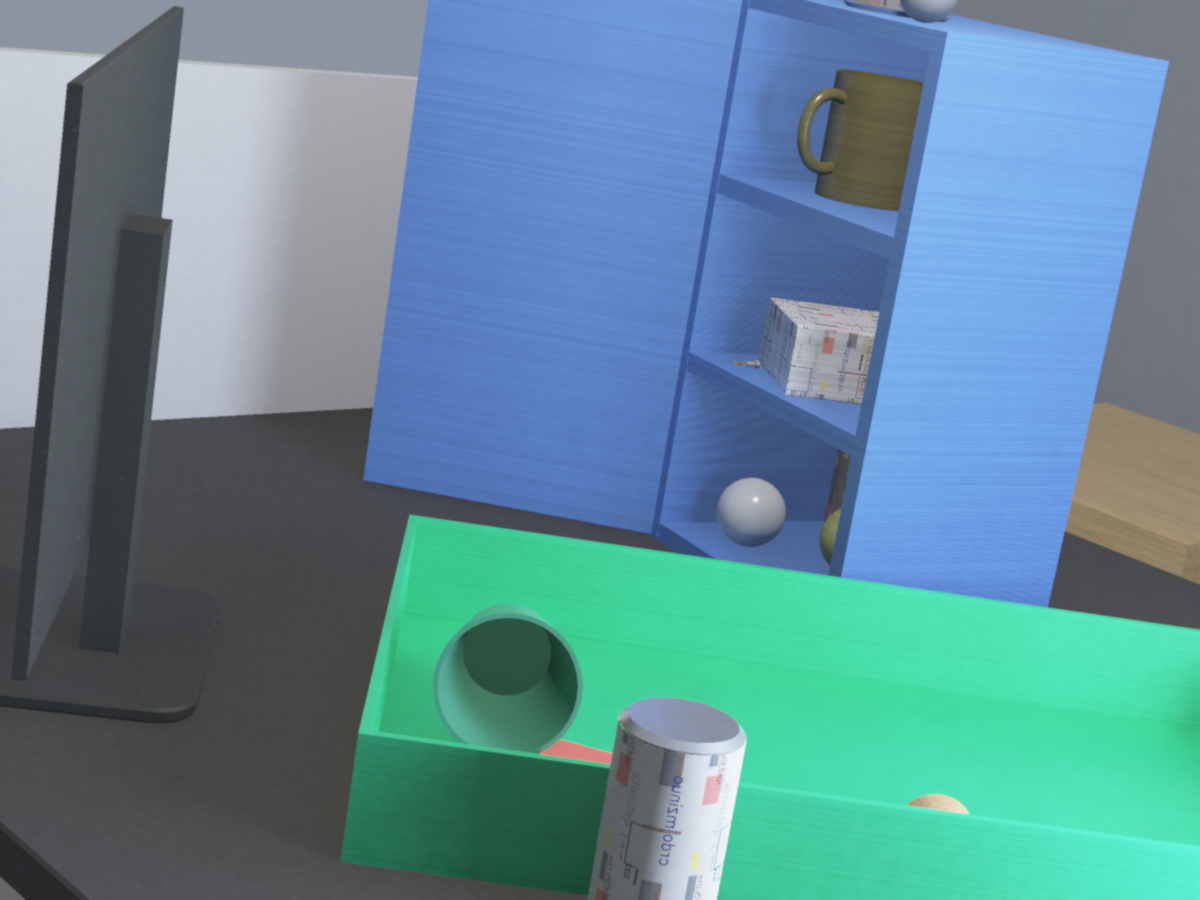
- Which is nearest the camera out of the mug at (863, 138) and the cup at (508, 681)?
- The cup is in front.
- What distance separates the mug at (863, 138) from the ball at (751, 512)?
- Approximately 31 cm.
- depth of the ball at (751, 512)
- About 177 cm.
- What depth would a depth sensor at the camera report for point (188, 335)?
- The camera is 194 cm from point (188, 335).
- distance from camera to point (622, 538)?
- Point (622, 538) sits about 182 cm away.
